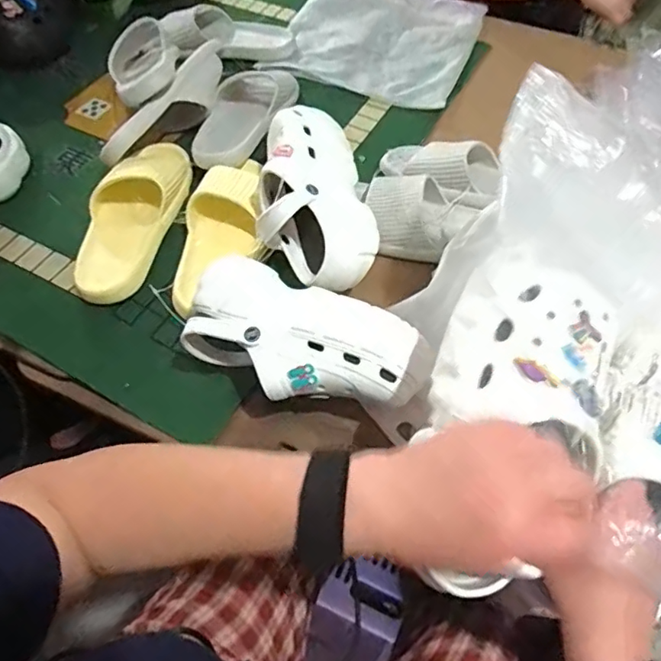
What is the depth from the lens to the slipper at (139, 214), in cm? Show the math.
Edge pixels: (166, 143), (86, 301)
Actual span parallel to the image plane ≈ 22.4 cm
Apparent span = √((166 − 86)² + (301 − 143)²) = 177 px
Focal length ≈ 560 px
Distance from the camera = focal length × actual span ÷ apparent span = 560 × 22.4 ÷ 177 = 70.9 cm
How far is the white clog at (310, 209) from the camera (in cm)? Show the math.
Edge pixels: (280, 110), (342, 292)
Actual span parallel to the image plane ≈ 22.8 cm
Apparent span = √((342 − 280)² + (292 − 110)²) = 192 px
Distance from the camera = focal length × actual span ÷ apparent span = 560 × 22.8 ÷ 192 = 66.5 cm
